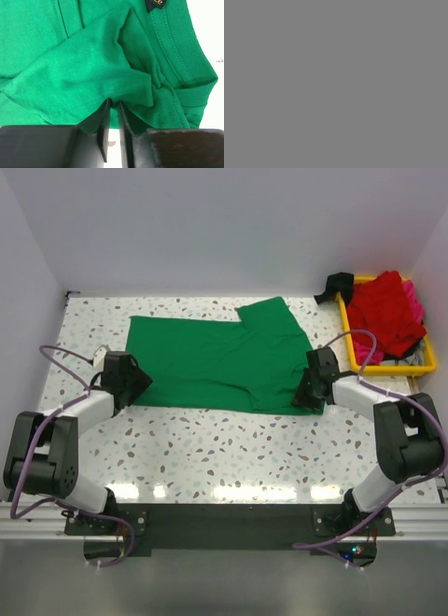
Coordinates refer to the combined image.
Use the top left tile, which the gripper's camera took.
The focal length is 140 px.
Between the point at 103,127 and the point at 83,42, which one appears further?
the point at 83,42

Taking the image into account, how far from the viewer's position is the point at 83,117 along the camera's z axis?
6.87 inches

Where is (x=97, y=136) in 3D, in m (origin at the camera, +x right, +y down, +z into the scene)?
(-0.007, 0.021, 0.056)

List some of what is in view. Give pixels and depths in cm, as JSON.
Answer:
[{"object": "green t-shirt", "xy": [88, 70], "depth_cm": 12.7}]

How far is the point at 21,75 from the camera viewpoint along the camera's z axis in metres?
0.160

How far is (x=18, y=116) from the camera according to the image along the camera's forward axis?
0.696 feet

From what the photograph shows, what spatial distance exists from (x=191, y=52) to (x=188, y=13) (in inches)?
1.16

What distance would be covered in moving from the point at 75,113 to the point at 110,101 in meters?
0.060

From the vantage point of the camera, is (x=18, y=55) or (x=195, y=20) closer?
(x=195, y=20)

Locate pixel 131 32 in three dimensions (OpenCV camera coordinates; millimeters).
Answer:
(14, -44, 113)

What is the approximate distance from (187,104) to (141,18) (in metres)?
0.084

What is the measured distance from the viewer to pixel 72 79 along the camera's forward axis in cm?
14.2

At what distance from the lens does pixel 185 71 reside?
0.117 m

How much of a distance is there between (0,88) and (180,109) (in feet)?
0.711

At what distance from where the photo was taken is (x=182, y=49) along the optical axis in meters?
0.111

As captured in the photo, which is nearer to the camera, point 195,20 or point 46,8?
point 195,20

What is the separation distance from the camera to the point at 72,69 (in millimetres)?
133

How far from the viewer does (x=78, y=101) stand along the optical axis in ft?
0.540
